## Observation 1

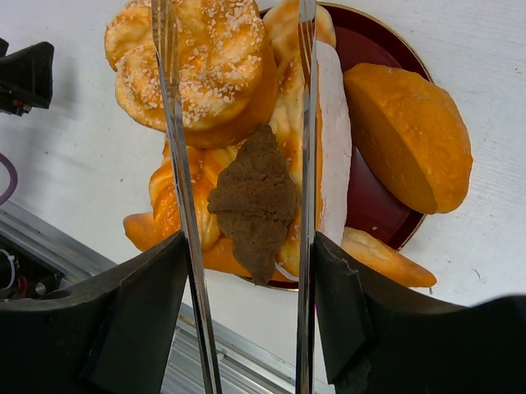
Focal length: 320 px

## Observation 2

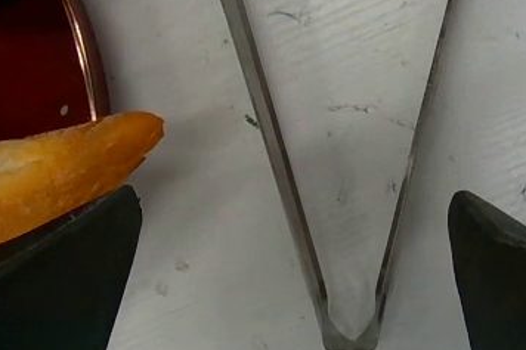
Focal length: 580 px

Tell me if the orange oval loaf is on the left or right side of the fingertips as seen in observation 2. left
